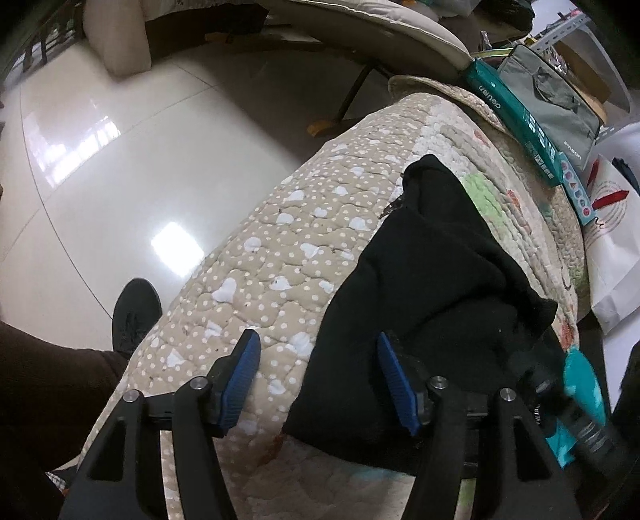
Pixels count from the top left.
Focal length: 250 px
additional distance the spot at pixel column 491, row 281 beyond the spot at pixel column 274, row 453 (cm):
2.5
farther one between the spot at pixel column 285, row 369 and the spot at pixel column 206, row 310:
spot at pixel column 206, row 310
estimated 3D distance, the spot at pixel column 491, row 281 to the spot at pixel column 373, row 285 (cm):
7.7
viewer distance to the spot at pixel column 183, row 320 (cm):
13.9
